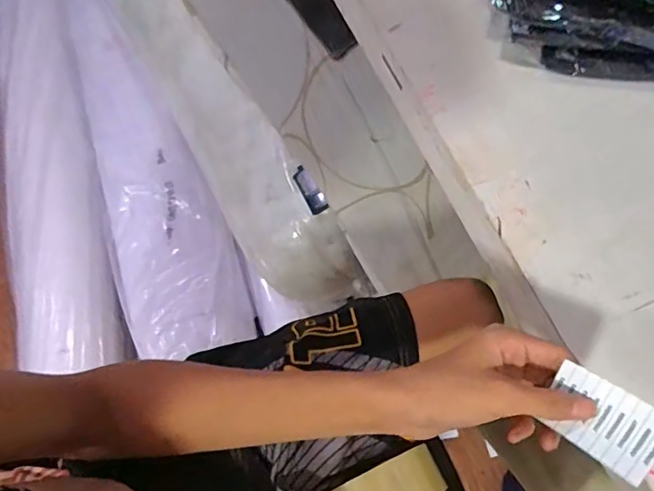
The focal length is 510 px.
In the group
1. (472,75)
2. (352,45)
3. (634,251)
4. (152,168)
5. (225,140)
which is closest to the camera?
(634,251)

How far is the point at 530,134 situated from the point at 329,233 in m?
0.510

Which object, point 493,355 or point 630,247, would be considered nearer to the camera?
point 493,355

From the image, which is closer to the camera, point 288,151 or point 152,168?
point 288,151

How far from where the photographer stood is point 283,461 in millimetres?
431

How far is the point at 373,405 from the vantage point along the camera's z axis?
316 millimetres

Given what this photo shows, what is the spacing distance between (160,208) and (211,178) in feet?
0.531

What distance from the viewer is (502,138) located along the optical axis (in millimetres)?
506

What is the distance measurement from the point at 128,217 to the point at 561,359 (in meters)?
1.138

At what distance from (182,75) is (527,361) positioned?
3.554 feet

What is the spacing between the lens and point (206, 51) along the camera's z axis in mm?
1102

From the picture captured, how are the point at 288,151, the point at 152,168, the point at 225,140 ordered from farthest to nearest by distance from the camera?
1. the point at 152,168
2. the point at 225,140
3. the point at 288,151

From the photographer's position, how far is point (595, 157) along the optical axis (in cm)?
48.8

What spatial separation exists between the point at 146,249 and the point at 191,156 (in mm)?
249

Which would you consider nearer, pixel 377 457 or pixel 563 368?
pixel 563 368

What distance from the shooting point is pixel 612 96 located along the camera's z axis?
1.671ft

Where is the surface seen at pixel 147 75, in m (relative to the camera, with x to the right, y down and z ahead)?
(-0.437, -0.408, 1.356)

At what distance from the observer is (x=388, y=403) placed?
31.3cm

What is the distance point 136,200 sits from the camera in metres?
1.286

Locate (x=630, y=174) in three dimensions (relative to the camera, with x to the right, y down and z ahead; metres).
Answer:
(0.288, -0.065, 0.477)

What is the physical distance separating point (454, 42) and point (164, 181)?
91.9 cm

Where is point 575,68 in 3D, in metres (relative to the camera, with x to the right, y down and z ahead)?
(0.249, -0.173, 0.521)

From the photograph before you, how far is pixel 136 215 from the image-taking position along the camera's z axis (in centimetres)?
126.3
